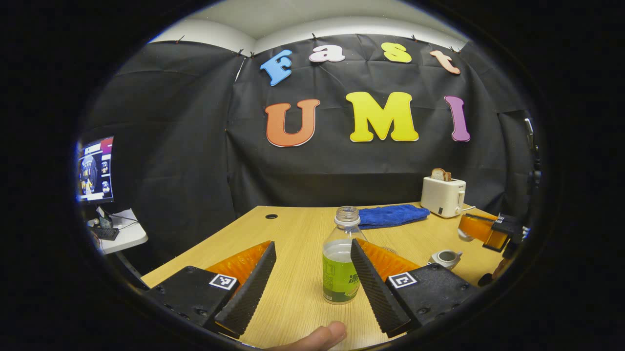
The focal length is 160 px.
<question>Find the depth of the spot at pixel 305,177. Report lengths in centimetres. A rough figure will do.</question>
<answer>70</answer>
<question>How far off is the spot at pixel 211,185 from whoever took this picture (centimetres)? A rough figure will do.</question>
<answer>65</answer>
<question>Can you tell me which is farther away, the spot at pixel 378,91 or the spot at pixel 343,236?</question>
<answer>spot at pixel 378,91</answer>
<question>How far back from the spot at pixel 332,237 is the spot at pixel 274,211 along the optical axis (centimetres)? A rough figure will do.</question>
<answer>50</answer>
